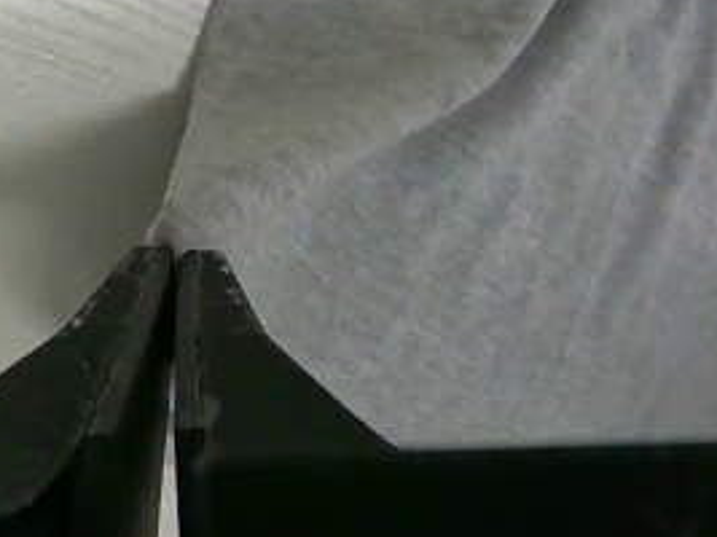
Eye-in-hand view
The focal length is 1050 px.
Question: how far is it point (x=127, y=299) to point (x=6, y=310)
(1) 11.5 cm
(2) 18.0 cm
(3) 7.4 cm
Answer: (3) 7.4 cm

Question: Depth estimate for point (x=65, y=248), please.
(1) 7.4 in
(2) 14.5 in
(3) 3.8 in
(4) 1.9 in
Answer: (1) 7.4 in

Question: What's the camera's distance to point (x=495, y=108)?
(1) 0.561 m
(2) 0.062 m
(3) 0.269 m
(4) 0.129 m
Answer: (3) 0.269 m

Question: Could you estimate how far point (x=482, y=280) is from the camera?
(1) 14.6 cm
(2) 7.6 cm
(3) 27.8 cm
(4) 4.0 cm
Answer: (3) 27.8 cm

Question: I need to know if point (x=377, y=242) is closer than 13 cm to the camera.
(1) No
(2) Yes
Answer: (1) No

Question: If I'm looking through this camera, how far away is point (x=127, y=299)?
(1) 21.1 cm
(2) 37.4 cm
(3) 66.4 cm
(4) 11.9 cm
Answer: (4) 11.9 cm

